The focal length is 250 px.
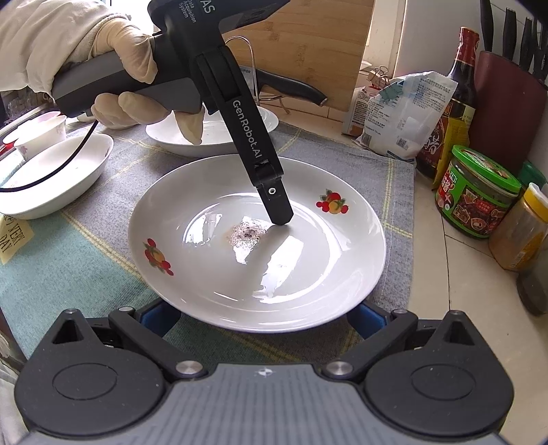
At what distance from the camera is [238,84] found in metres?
0.12

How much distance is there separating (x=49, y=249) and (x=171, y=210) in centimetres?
14.3

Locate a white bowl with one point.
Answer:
[68,183]

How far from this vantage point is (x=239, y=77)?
0.384 ft

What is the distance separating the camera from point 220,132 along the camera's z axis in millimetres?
351

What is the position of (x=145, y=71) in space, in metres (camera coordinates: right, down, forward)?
(-0.076, -0.103, 0.124)

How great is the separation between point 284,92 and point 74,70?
0.30 m

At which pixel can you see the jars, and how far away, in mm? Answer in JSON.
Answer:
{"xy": [480, 195], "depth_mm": 199}

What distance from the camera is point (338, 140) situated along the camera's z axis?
1.238ft

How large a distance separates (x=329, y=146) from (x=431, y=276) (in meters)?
0.23

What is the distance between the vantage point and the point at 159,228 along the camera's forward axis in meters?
0.16

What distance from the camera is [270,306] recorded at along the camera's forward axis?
14.2cm

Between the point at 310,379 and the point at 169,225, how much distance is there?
0.478ft

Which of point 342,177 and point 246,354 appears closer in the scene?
point 246,354

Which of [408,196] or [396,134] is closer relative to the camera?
[408,196]

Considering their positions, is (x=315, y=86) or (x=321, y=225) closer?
(x=321, y=225)

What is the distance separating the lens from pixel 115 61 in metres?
0.12

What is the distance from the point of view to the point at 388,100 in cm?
30.4

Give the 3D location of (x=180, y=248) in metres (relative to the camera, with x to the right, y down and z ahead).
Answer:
(-0.056, 0.010, 0.163)
